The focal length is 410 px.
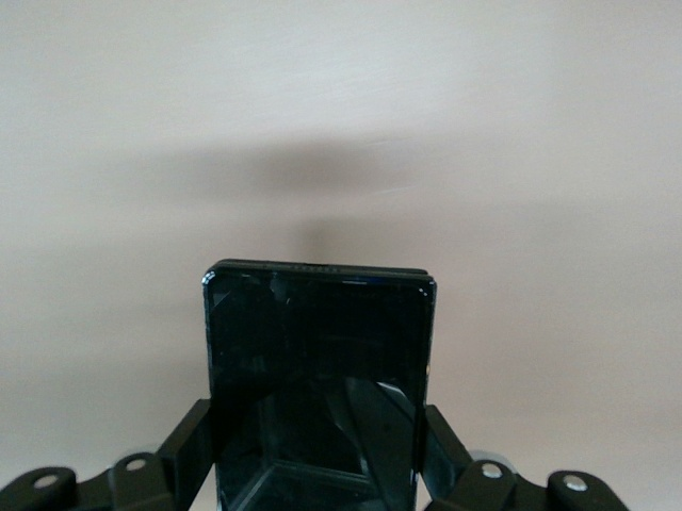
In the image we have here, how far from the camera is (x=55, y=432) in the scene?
29.3 cm

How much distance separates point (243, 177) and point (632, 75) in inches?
8.99

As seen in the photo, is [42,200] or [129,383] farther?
[129,383]

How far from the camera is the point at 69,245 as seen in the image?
0.815 feet

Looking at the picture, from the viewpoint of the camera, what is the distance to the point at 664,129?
9.55 inches

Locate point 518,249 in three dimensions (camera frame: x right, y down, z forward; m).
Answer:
(0.111, -0.007, 0.264)

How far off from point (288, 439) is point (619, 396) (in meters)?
0.288

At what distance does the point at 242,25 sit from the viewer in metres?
0.212

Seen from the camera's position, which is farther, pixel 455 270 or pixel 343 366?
pixel 455 270

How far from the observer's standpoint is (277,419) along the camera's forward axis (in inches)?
5.28

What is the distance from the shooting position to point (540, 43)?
22.3 cm

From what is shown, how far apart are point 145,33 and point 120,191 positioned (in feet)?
0.283

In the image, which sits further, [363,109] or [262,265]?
[363,109]

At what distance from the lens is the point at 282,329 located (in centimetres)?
12.7

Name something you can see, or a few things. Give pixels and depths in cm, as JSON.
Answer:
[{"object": "slab phone", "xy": [317, 351], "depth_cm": 12.8}]

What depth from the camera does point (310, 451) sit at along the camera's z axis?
0.135m

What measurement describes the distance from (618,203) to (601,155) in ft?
0.113

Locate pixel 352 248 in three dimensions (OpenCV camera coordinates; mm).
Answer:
(5, -7, 258)
